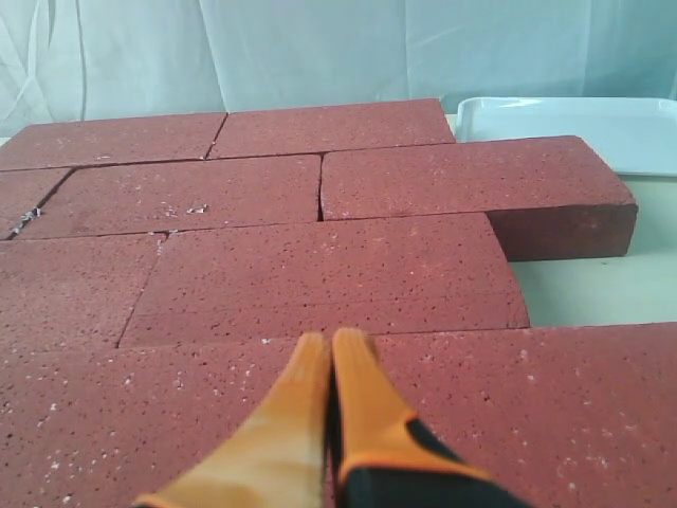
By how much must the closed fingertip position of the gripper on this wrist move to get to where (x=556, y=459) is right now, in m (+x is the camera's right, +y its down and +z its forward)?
(0.095, 0.065, 0.105)

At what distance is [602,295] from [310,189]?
0.775 ft

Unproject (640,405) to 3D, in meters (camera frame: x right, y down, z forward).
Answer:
(0.141, 0.080, 0.244)

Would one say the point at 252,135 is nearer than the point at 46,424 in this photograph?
No

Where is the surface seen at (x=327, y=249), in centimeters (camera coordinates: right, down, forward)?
(-0.6, 1.1, 36.5)

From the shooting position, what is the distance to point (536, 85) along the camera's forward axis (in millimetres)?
693

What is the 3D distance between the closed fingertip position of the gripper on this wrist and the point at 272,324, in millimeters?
194

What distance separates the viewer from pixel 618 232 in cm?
39.9

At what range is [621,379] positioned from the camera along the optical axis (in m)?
0.257

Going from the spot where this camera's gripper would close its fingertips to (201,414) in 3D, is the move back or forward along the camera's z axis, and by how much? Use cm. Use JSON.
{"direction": "forward", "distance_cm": 13.8}

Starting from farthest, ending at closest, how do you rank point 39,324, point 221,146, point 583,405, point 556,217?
point 221,146 → point 556,217 → point 39,324 → point 583,405

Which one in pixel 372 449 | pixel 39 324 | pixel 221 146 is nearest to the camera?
pixel 372 449

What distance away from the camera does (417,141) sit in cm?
49.9

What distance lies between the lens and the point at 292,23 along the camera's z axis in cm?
66.7

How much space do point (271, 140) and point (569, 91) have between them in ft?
1.377

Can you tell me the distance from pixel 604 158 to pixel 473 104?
0.603ft

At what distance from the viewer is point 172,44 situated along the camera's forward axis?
0.690 metres

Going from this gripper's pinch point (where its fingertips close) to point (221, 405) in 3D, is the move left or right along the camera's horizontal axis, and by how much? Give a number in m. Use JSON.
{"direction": "left", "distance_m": 0.057}

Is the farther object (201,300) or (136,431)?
(201,300)

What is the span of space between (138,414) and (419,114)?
0.407m

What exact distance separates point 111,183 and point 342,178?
21.0cm

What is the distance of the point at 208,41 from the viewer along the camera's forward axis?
68.5 cm

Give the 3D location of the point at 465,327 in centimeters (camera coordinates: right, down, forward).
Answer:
(7.3, 5.3, 29.5)

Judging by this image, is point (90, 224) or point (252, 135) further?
point (252, 135)

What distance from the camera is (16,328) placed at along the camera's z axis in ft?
1.063

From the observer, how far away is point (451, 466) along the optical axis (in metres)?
0.069

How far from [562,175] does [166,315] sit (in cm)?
32.0
